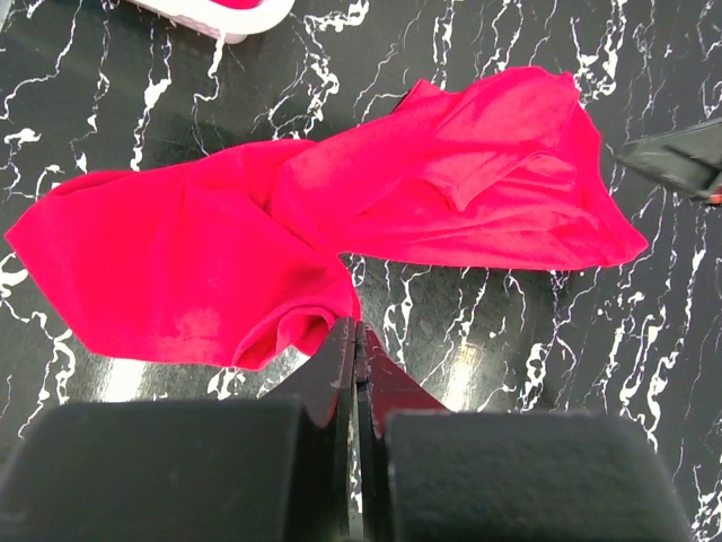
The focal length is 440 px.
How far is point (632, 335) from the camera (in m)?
0.492
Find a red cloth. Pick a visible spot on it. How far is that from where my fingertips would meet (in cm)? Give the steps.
Where the fingertips would meet: pixel (357, 332), depth ≈ 14.9 cm
Red cloth: pixel (201, 262), depth ≈ 34.6 cm
Ahead = object depth - fingertip depth = 34.6 - 14.9 = 19.7 cm
Right of the fingertips ≈ -12.5 cm
Down from the fingertips ≈ -2.9 cm
Total distance = √(ahead² + right² + down²) = √(19.7² + (-12.5)² + (-2.9)²) = 23.5 cm
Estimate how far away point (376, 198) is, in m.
0.372
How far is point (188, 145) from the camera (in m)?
0.363
